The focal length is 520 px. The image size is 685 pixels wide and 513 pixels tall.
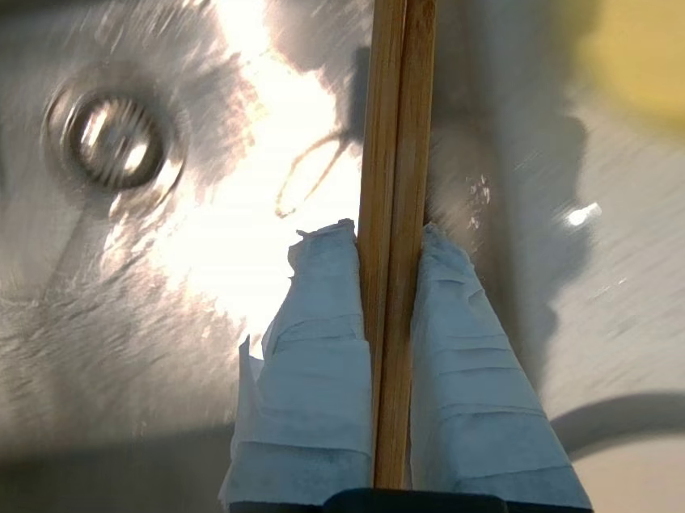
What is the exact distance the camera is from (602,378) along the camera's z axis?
244 mm

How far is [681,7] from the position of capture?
0.21 meters

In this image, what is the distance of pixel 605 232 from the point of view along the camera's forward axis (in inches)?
9.54

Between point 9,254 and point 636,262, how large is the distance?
1.576ft

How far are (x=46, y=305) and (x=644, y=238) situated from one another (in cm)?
45.4

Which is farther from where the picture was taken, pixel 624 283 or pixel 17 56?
pixel 17 56

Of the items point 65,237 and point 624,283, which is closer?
point 624,283

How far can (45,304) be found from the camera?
44.8 cm

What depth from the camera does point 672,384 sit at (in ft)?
0.79

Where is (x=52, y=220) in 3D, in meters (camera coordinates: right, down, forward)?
(-0.255, -0.032, 0.450)

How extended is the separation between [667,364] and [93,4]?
0.46 metres

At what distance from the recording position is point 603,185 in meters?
0.24

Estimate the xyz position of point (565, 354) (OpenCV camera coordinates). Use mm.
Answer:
(106, 47, 246)

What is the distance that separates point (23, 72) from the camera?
1.370ft

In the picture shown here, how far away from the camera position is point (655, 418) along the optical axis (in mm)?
241

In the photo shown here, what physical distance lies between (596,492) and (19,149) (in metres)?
0.49

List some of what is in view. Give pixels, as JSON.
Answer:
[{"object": "chopsticks", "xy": [397, 140]}]
